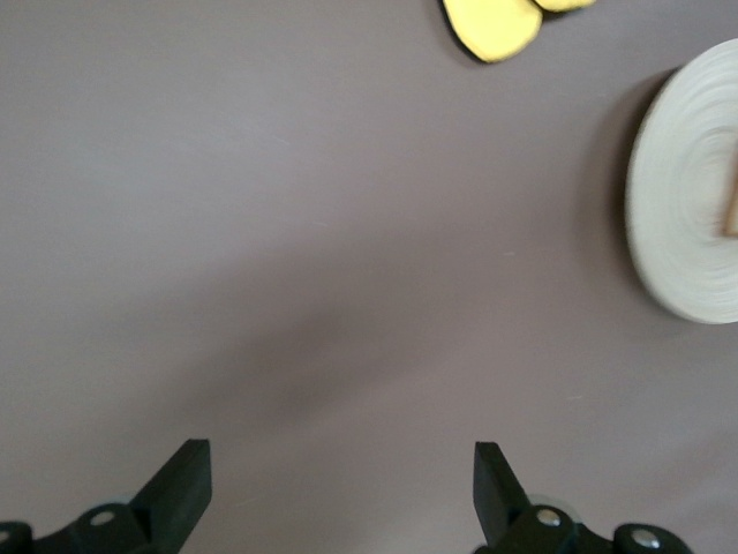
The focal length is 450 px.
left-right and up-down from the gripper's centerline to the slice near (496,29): Right: 12.0 cm / up: 26.5 cm.
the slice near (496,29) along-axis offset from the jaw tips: 25.3 cm.
